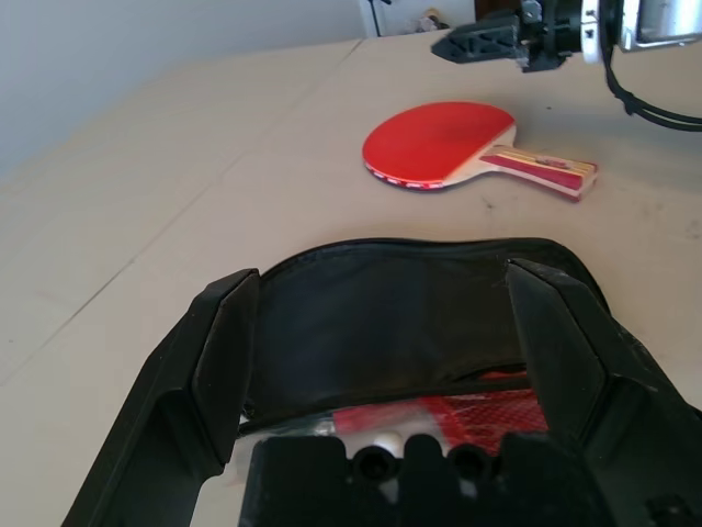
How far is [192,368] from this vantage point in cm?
8.0

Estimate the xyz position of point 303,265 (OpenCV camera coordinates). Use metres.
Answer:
(-0.039, -0.001, 0.359)

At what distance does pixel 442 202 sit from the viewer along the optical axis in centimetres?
38.8

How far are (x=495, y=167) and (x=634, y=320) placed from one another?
0.186 m

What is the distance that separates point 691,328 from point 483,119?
0.945ft

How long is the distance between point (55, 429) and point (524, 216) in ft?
1.267

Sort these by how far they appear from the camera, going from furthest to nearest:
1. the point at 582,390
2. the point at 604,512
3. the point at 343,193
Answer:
the point at 343,193, the point at 582,390, the point at 604,512

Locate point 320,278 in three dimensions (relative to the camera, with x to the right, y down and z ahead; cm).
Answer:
(-2.4, 1.0, 34.6)

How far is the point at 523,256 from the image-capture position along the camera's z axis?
0.307 m

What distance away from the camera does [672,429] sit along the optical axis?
0.216 feet

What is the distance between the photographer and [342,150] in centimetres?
49.8

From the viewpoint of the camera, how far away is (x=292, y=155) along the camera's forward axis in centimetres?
51.9

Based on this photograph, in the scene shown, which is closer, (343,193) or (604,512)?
(604,512)

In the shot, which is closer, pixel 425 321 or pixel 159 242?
pixel 425 321

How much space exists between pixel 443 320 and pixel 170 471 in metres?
0.230

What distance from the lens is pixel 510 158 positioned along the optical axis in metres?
0.387

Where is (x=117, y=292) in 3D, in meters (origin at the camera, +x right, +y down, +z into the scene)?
(-0.218, 0.025, 0.405)

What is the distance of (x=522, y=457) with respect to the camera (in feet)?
0.205

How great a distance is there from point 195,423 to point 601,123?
461 millimetres

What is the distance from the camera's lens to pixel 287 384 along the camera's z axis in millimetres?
285

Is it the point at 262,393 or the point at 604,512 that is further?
the point at 262,393

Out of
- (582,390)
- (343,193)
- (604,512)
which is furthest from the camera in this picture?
(343,193)

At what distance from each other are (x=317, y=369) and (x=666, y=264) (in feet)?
0.791
